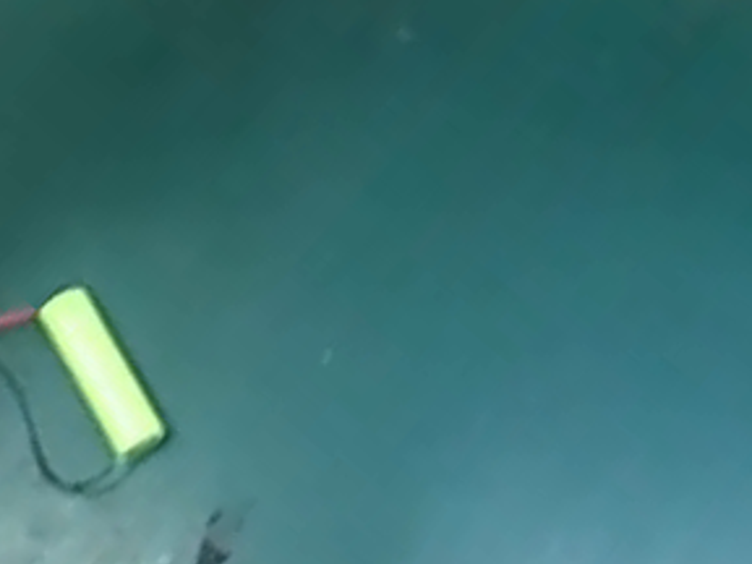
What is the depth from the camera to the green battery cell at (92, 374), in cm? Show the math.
Edges: (55, 293), (147, 453)
Physical size across the view ≈ 5.3 cm
Apparent size = √((147 − 55)² + (453 − 293)²) = 185 px
Focal length ≈ 1480 px
Depth = focal length × physical size ÷ apparent size = 1480 × 5.3 ÷ 185 = 42.4 cm
